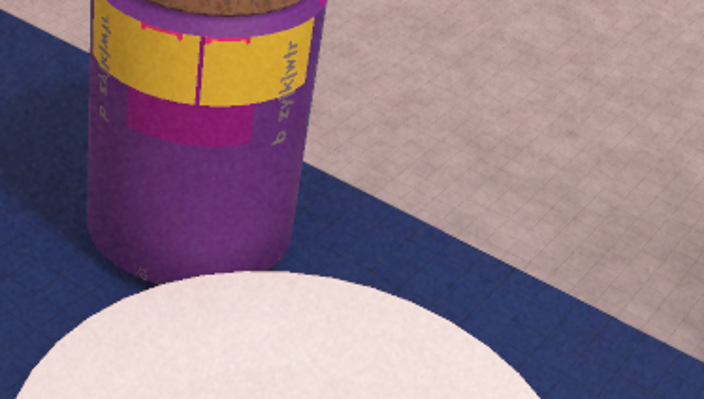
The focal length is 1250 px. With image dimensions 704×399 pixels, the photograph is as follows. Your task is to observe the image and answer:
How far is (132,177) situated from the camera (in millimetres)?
469

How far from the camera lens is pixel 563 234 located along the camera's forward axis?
1.912m

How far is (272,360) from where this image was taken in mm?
469

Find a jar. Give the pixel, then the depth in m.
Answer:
(200, 78), 0.437 m

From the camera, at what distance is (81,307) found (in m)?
0.484

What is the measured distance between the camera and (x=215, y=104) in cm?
44.4
